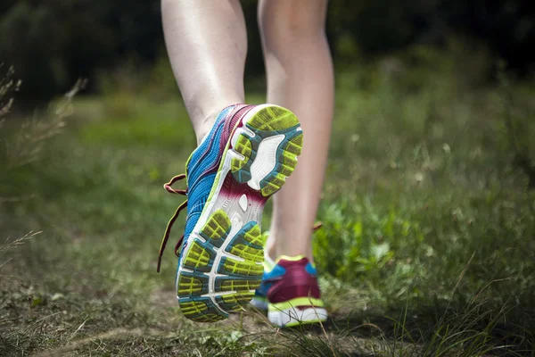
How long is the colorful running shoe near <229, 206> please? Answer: 25.0 cm.
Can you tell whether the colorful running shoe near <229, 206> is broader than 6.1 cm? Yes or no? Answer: Yes.
